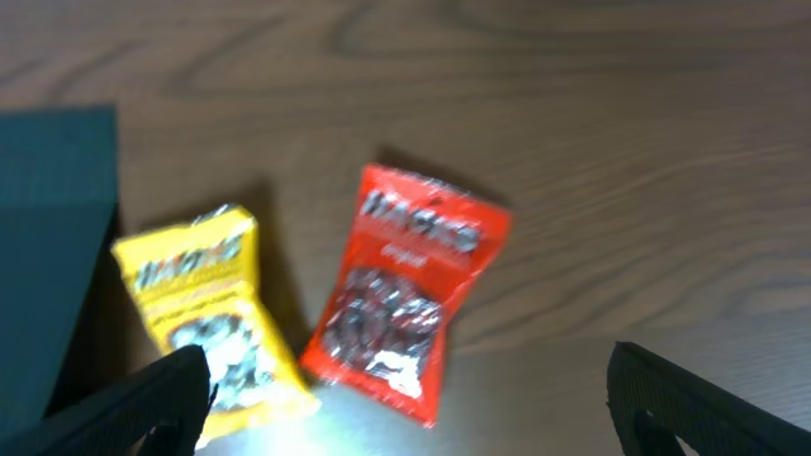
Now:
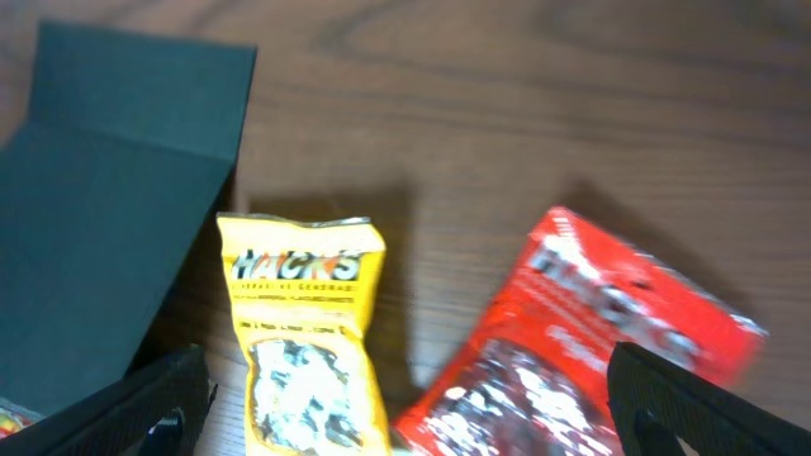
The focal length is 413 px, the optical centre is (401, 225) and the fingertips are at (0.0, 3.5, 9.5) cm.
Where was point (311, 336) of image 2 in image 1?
[212, 307]
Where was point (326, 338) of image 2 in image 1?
[225, 304]
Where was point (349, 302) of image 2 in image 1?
[237, 272]
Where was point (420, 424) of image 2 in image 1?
[316, 352]
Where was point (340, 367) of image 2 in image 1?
[243, 326]
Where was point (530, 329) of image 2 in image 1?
[370, 254]
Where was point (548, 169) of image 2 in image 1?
[361, 143]
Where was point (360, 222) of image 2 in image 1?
[230, 208]
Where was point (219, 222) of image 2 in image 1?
[113, 249]
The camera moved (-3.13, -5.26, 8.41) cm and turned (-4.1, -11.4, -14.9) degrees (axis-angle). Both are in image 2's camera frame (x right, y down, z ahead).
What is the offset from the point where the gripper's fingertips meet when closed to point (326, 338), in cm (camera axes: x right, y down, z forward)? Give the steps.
Same point in image 1: (225, 304)
Lens distortion: small
Without the rotation = (225, 304) rotated by (4.1, 11.4, 14.9) degrees = (306, 236)
Parallax in y = 236 − 338 = -102 px
Pixels from centre = 236 − 225 = 11 px
Depth = (focal length × move down − pixels from centre × move ahead) ÷ parallax = (413 × (-5.26) − 11 × 8.41) ÷ (-102) = (-2172.38 − 92.51) ÷ (-102) = -2264.89 ÷ (-102) = 22.2 cm
Right of the camera = (x − centre x) × depth ÷ focal length = (326 − 401) × 22.2 ÷ 413 = -4.0 cm
Down from the camera = (y − centre y) × depth ÷ focal length = (338 − 225) × 22.2 ÷ 413 = 6.1 cm
From the fingertips = (right, down, depth) − fingertips = (-4.0, 6.1, 22.2) − (0.0, 3.5, 9.5) = (-4.0, 2.6, 12.7) cm
Between the fingers? no
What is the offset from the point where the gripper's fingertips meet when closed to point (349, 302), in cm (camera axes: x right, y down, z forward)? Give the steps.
Same point in image 1: (237, 272)
Lens distortion: small
Without the rotation = (237, 272) rotated by (4.1, 11.4, 14.9) degrees = (323, 210)
Parallax in y = 210 − 302 = -92 px
Pixels from centre = 210 − 225 = -15 px
Depth = (focal length × move down − pixels from centre × move ahead) ÷ parallax = (413 × (-5.26) − (-15) × 8.41) ÷ (-92) = (-2172.38 − (-126.15)) ÷ (-92) = -2046.23 ÷ (-92) = 22.2 cm
Right of the camera = (x − centre x) × depth ÷ focal length = (349 − 401) × 22.2 ÷ 413 = -2.8 cm
Down from the camera = (y − centre y) × depth ÷ focal length = (302 − 225) × 22.2 ÷ 413 = 4.1 cm
From the fingertips = (right, down, depth) − fingertips = (-2.8, 4.1, 22.2) − (0.0, 3.5, 9.5) = (-2.8, 0.6, 12.7) cm
Between the fingers? no
